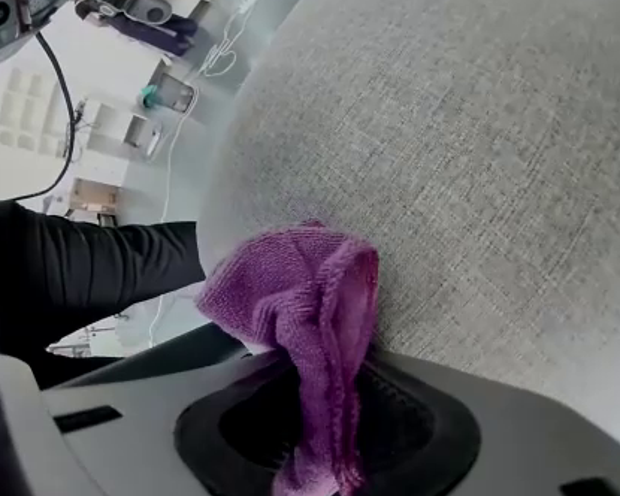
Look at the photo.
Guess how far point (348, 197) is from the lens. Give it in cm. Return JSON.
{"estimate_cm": 10.4}
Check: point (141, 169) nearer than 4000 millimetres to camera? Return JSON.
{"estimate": true}
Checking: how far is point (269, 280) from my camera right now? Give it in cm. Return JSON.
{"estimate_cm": 10.0}
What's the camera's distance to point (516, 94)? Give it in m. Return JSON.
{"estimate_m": 0.060}
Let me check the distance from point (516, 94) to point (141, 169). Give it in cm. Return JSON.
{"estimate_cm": 269.6}
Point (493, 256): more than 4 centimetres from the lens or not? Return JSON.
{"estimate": true}
